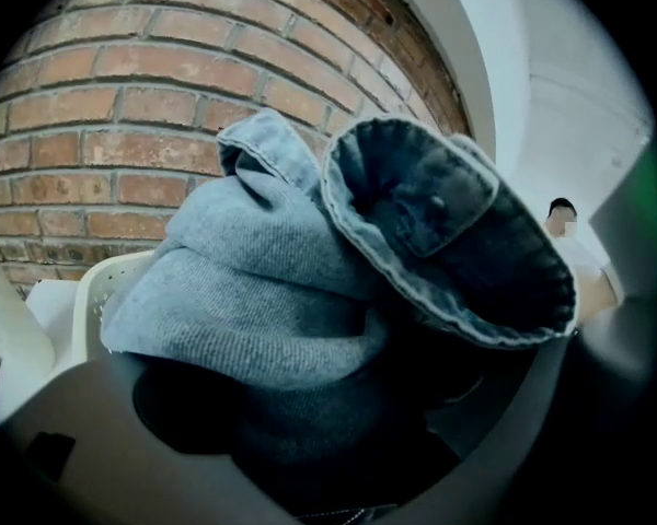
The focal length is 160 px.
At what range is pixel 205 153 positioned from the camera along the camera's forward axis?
0.540ft

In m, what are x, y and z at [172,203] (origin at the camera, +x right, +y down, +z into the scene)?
(-0.229, -0.084, 0.175)

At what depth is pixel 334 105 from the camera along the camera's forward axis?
0.696ft

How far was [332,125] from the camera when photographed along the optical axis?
23.5 cm

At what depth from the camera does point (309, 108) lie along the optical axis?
0.199m

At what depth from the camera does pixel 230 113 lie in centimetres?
14.9

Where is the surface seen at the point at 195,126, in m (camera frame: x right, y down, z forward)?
(-0.171, -0.177, 0.134)

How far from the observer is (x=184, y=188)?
0.573 ft

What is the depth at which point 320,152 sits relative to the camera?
258 mm

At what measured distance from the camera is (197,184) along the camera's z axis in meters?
0.183

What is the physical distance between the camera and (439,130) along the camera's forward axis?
381mm
